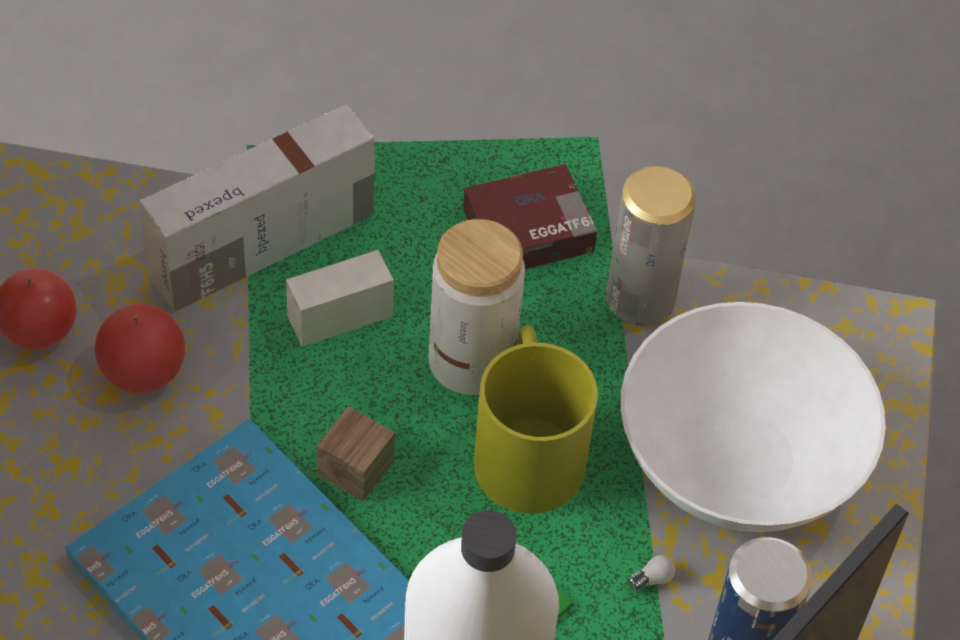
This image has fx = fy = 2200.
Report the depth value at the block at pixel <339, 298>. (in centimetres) 161 centimeters.
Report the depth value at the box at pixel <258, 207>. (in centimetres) 162 centimeters.
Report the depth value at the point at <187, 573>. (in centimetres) 151 centimeters.
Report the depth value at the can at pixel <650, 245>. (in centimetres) 158 centimeters.
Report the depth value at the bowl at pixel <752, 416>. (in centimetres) 162 centimeters.
